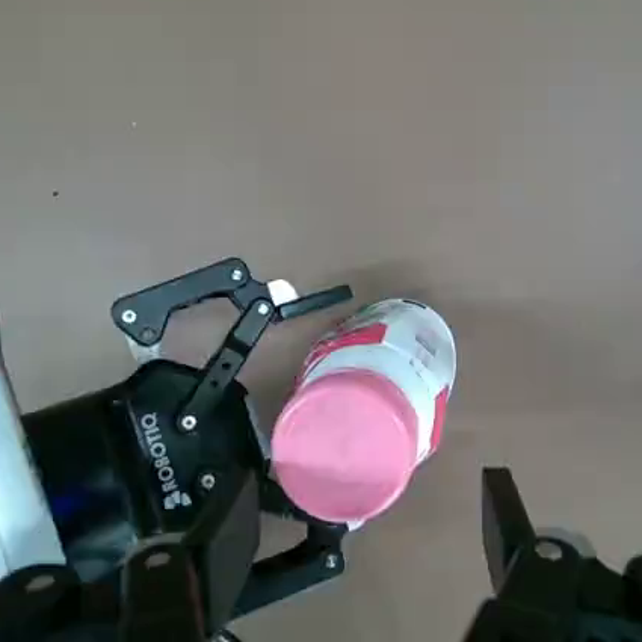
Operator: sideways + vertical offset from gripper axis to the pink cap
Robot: The offset is 0.3 in to the left and 0.5 in up.
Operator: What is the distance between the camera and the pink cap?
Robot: 6.2 in or so.
